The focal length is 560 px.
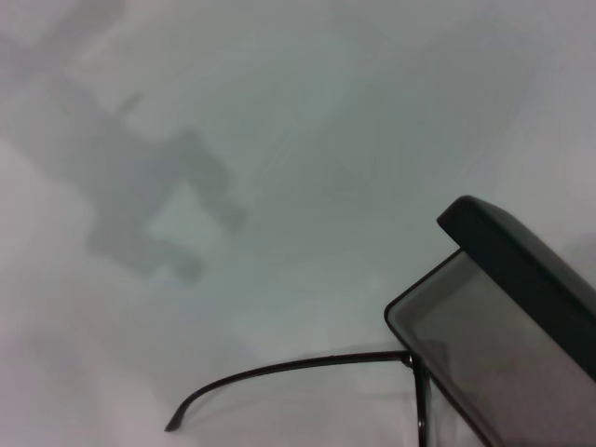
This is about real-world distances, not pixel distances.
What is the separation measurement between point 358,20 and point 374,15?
0.033 feet

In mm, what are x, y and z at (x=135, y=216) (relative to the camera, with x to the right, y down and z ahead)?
(-111, -6, 371)

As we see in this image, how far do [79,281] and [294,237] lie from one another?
0.15 meters

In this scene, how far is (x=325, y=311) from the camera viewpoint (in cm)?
31.1

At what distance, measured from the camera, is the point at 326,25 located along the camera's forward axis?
35.6cm

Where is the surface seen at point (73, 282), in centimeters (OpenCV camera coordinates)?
(-15.3, 3.8, 37.7)

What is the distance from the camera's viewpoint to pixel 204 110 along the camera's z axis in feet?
1.21

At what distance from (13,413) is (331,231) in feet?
0.74

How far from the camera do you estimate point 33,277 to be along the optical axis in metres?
0.39

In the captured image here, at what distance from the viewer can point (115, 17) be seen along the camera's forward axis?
16.40 inches

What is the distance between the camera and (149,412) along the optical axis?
328mm

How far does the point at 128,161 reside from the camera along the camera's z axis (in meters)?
0.38

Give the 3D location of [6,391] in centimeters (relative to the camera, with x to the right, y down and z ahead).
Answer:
(-18.9, 10.6, 36.1)

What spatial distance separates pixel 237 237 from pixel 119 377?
4.32 inches

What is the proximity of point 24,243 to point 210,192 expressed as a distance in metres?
0.14

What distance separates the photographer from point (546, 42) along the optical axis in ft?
1.03

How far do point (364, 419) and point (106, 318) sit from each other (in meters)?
0.18

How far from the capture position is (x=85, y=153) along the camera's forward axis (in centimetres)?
39.5
